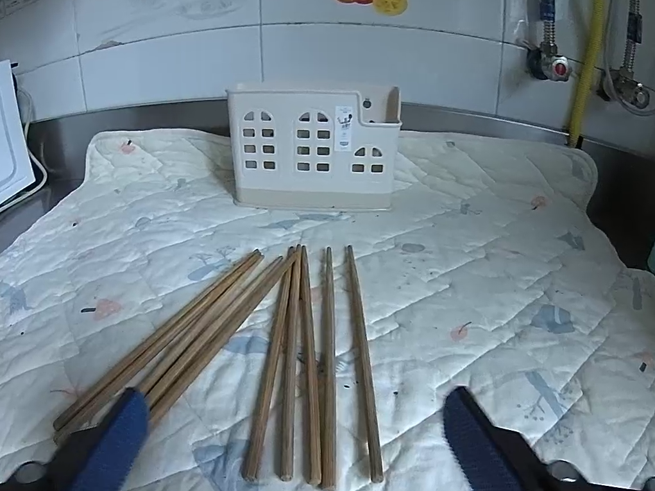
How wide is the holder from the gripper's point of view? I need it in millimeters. 187 mm
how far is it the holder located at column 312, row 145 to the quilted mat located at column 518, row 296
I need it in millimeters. 263 mm
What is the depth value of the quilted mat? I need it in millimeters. 313 mm
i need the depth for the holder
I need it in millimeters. 415 mm
